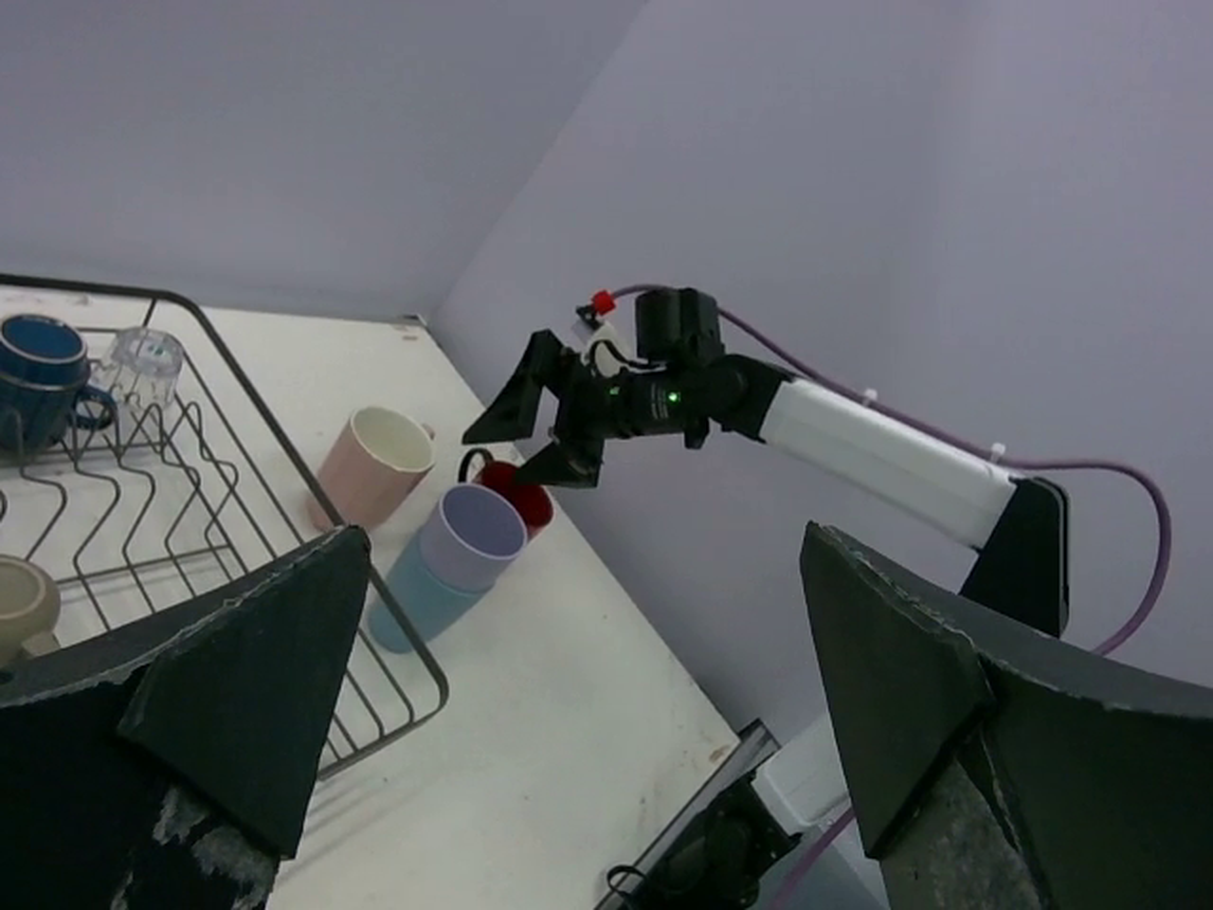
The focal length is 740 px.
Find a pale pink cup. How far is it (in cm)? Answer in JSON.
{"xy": [381, 455], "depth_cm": 68.2}
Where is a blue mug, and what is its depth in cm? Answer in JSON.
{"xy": [44, 351], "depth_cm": 48.4}
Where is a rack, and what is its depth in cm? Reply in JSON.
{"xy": [148, 510], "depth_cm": 57.1}
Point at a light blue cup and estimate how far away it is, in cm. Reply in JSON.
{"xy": [431, 605], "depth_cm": 58.9}
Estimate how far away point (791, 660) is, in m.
0.886
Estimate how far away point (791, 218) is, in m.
0.845
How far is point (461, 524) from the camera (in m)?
0.623
